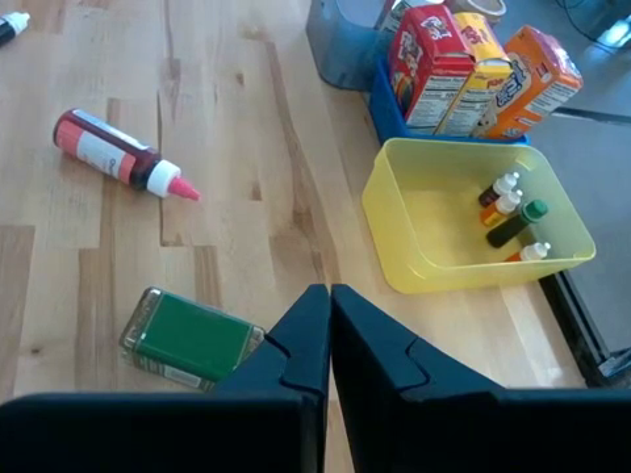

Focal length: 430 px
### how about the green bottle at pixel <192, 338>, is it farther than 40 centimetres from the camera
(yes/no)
No

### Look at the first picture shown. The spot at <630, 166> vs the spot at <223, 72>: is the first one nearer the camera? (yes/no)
No

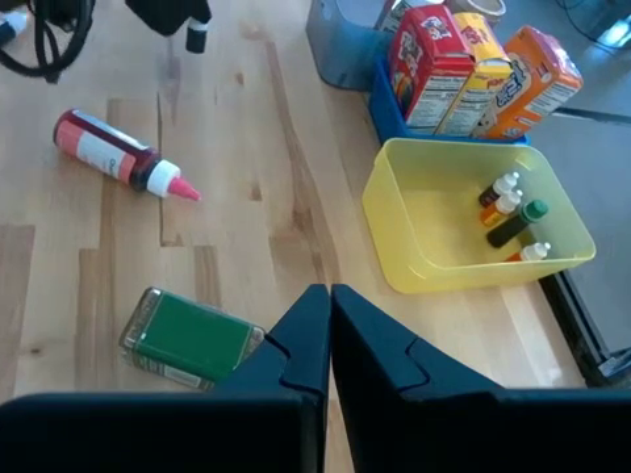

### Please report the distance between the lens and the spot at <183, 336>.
25.8 centimetres

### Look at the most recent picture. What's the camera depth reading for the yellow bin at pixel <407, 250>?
33.6 centimetres

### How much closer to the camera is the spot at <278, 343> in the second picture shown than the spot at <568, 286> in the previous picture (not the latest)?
35.1 centimetres

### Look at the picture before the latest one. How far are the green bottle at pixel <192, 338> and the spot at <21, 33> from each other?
34.6 centimetres

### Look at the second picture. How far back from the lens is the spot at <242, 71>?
45.4 centimetres

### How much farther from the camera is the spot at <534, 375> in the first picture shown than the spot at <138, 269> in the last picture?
6.4 centimetres

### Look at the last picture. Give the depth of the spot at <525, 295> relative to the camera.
41.9 centimetres

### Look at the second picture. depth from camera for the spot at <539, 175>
42.5 centimetres

